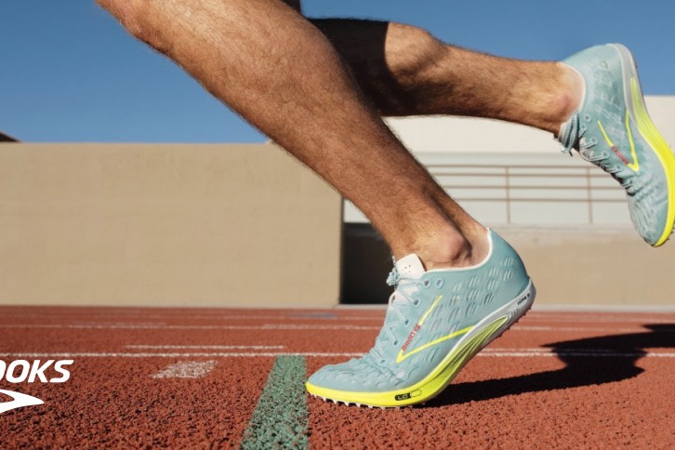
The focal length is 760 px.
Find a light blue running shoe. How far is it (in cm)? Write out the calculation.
Pixel: (431, 330)
Opposite edges: (335, 401), (521, 261)
Span in pixels = sqrt((521 - 335)^2 + (401 - 261)^2) = 233 px
Physical span: about 23.0 cm
Distance = focal length * physical span / span in pixels = 760 * 23.0 / 233 = 75.0 cm
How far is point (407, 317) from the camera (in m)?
0.753
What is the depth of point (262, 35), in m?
0.668
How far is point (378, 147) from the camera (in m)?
0.696
